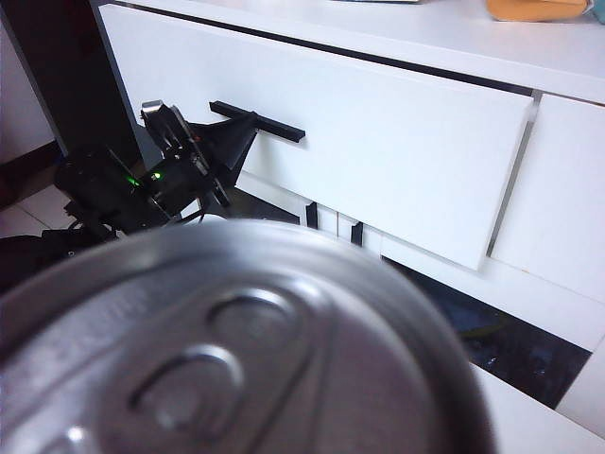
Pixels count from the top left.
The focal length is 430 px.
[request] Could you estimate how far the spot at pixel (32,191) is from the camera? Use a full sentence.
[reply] The photo places the spot at pixel (32,191) at a depth of 236.3 centimeters.
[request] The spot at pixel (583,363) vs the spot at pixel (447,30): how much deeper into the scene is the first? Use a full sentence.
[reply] The distance from the camera to the spot at pixel (583,363) exceeds that to the spot at pixel (447,30) by 6.4 centimeters.
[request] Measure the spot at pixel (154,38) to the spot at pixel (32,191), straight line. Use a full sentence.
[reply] The segment joining the spot at pixel (154,38) and the spot at pixel (32,191) has a length of 215.2 centimeters.
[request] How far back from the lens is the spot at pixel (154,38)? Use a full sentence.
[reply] Along the camera's viewing axis, the spot at pixel (154,38) is 63.5 centimeters out.
